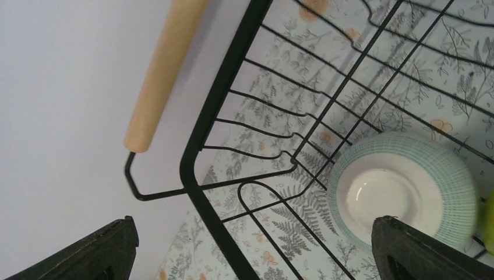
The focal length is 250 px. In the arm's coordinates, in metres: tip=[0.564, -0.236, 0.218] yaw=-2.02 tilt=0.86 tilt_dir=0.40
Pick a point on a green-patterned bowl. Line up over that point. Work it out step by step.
Green-patterned bowl: pixel (400, 177)
Going straight down, the gripper lands at: (364, 194)
Offset right in the image: about 0.023 m
Offset up in the image: about 0.012 m
Image right, in the arm's axes = (cos(yaw), sin(yaw)) = (cos(-2.02), sin(-2.02)) = (-0.434, -0.901)
Image up, in the arm's axes = (-sin(yaw), cos(yaw)) = (0.901, -0.434)
Move = offset right * image right + offset up * image up = 0.023 * (-0.434, -0.901) + 0.012 * (0.901, -0.434) = (0.001, -0.026) m
Goal = tip + move = (0.564, -0.236) + (0.001, -0.026) = (0.565, -0.262) m
Distance to move = sqrt(0.001^2 + (-0.026)^2) = 0.026 m
Lined up before the move (within 0.02 m)? 0.026 >= 0.02, so no
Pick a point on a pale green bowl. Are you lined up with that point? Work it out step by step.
Pale green bowl: pixel (434, 157)
Going straight down, the gripper lands at: (364, 194)
Offset right in the image: about 0.042 m
Offset up in the image: about 0.027 m
Image right, in the arm's axes = (cos(yaw), sin(yaw)) = (cos(-2.02), sin(-2.02)) = (-0.434, -0.901)
Image up, in the arm's axes = (-sin(yaw), cos(yaw)) = (0.901, -0.434)
Move = offset right * image right + offset up * image up = 0.042 * (-0.434, -0.901) + 0.027 * (0.901, -0.434) = (0.006, -0.050) m
Goal = tip + move = (0.564, -0.236) + (0.006, -0.050) = (0.570, -0.286) m
Distance to move = sqrt(0.006^2 + (-0.050)^2) = 0.050 m
Lined up (within 0.02 m)? 0.050 >= 0.02, so no
